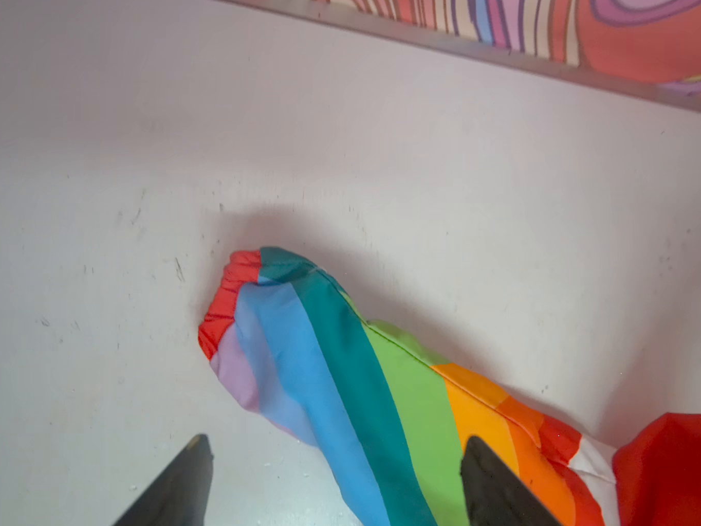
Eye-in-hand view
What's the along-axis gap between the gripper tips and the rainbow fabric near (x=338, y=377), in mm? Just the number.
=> 98
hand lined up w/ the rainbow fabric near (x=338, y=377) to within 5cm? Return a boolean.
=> False
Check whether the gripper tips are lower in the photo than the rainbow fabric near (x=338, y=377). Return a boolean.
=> True
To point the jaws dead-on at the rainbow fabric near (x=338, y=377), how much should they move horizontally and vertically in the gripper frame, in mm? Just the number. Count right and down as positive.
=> 5, 69
